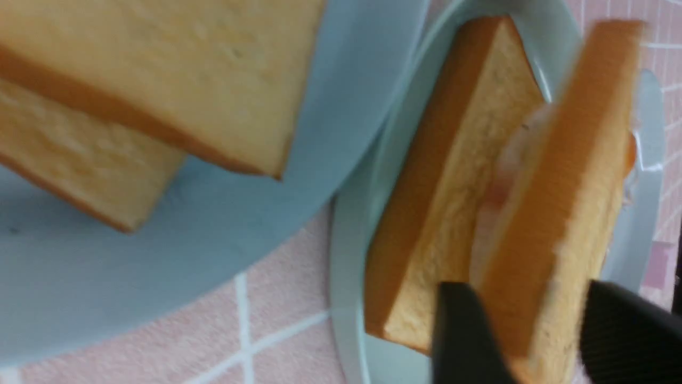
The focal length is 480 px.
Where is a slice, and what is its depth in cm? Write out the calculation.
Position in the image: (105, 167)
Edge pixels: (59, 196), (93, 117)
Size in pixels = sqrt((93 - 59)^2 + (196 - 117)^2) = 86 px
Actual size ≈ 1.2 cm
Distance from the camera = focal length * actual size / size in pixels = 480 * 1.2 / 86 = 6.7 cm
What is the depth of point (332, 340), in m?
0.145
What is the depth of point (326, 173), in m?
0.105
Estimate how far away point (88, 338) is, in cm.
6.6
